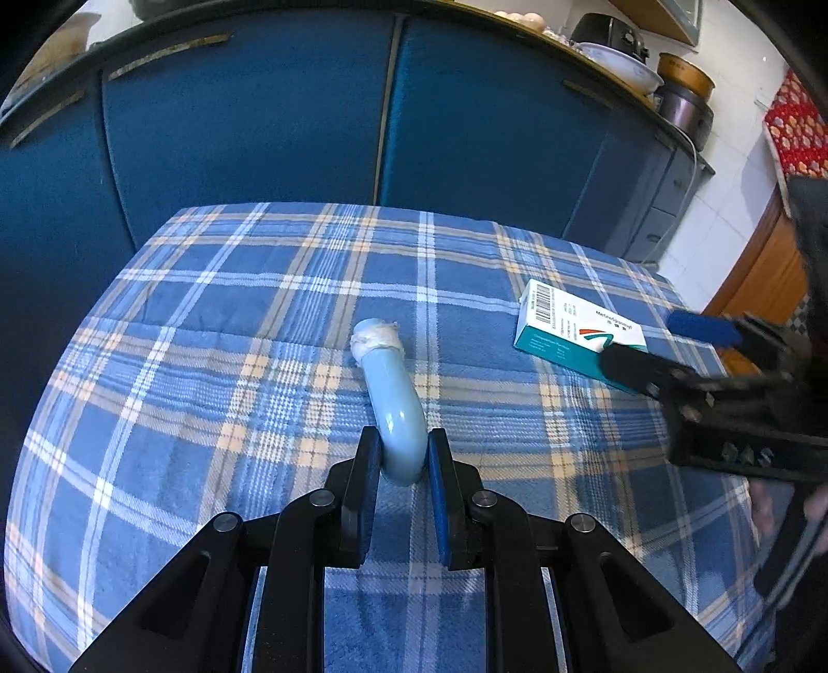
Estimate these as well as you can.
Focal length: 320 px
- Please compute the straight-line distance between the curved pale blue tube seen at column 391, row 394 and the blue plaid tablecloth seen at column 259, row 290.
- 117 mm
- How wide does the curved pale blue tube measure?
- 18 mm
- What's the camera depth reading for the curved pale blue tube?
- 116 mm
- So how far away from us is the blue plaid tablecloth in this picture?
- 177 mm
